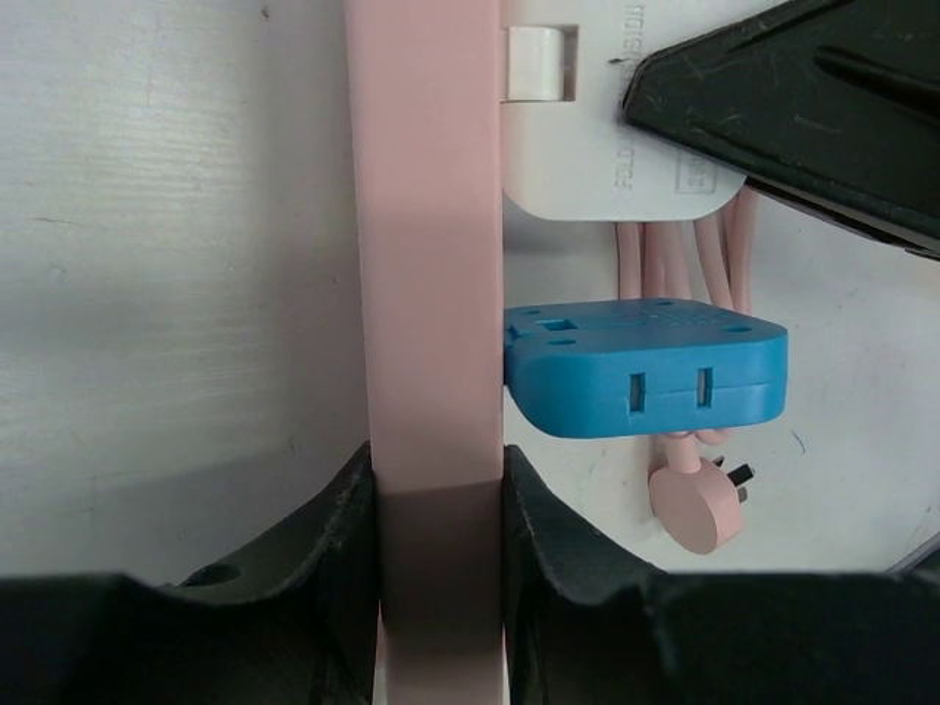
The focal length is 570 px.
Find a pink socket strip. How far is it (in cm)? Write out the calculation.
Pixel: (422, 55)
Opposite edges: (366, 354), (501, 349)
Apparent size = √((501 - 366)² + (354 - 349)²) = 135 px
True size ≈ 2.5 cm
Depth = focal length · true size / apparent size = 570 · 2.5 / 135 = 10.6 cm
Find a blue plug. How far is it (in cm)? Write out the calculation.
Pixel: (641, 366)
Opposite edges: (505, 375), (787, 358)
Apparent size = √((787 - 505)² + (375 - 358)²) = 283 px
True size ≈ 5.3 cm
Depth = focal length · true size / apparent size = 570 · 5.3 / 283 = 10.7 cm
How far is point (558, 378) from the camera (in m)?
0.104
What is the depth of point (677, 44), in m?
0.114
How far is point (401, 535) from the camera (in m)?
0.112
